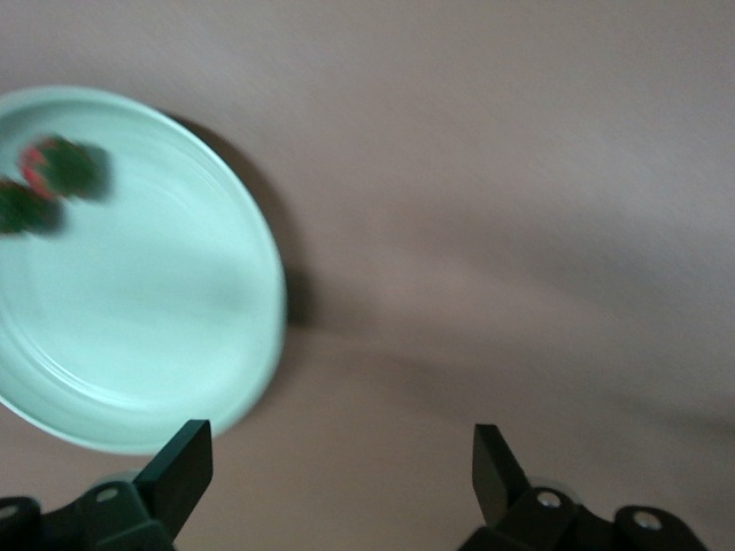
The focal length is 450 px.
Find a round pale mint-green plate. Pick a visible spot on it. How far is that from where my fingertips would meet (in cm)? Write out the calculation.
Where the fingertips would meet: pixel (343, 448), depth ≈ 16.4 cm
Round pale mint-green plate: pixel (248, 334), depth ≈ 25.0 cm
Ahead = object depth - fingertip depth = 25.0 - 16.4 = 8.6 cm
Right of the fingertips ≈ -5.8 cm
Down from the fingertips ≈ -3.2 cm
Total distance = sqrt(ahead^2 + right^2 + down^2) = sqrt(8.6^2 + (-5.8)^2 + (-3.2)^2) = 10.9 cm
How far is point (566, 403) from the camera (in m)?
0.26
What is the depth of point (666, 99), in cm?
21.5
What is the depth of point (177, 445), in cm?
12.9
